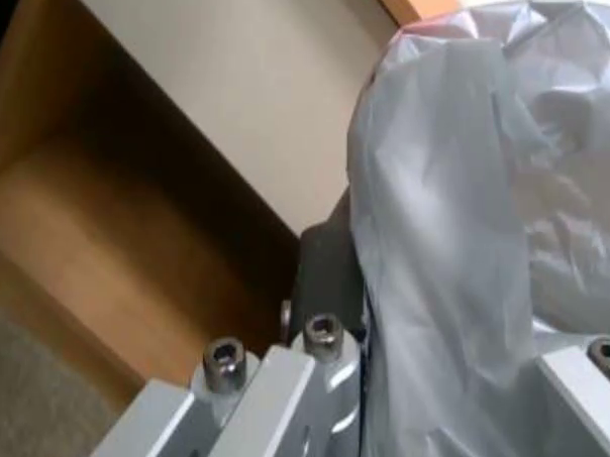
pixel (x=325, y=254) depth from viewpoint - 5 in.
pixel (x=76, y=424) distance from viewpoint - 19 in.
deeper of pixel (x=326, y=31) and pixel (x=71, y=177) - Pixel (x=71, y=177).
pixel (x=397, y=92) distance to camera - 4 in.
